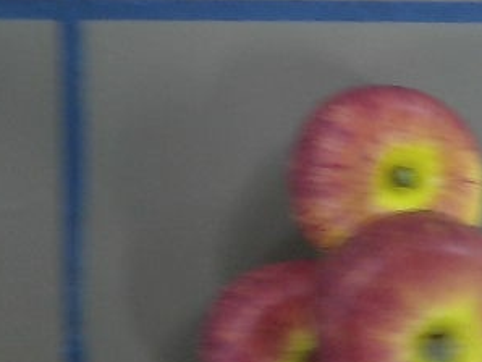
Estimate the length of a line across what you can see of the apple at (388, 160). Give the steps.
Physical size ≈ 8.0 cm
Edges: (290, 176), (479, 146)
Size in pixels = √((479 − 290)² + (176 − 146)²) = 191 px
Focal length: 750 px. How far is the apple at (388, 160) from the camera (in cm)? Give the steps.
Depth = focal length × physical size ÷ size in pixels = 750 × 8.0 ÷ 191 = 31.4 cm
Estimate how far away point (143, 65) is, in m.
0.343
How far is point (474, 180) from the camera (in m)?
0.313
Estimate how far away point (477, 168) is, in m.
0.315
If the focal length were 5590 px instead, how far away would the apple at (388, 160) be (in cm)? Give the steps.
Depth = focal length × physical size ÷ size in pixels = 5590 × 8.0 ÷ 191 = 234.1 cm
